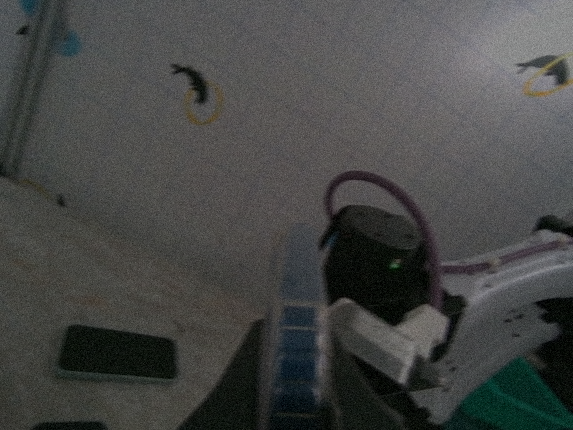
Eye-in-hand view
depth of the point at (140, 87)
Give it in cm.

Around 64 cm

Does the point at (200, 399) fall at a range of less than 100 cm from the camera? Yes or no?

Yes

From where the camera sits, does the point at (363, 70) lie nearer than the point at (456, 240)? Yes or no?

Yes

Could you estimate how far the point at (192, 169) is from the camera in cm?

Around 70 cm

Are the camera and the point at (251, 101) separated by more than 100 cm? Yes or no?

No

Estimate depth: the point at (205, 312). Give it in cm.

Around 62 cm

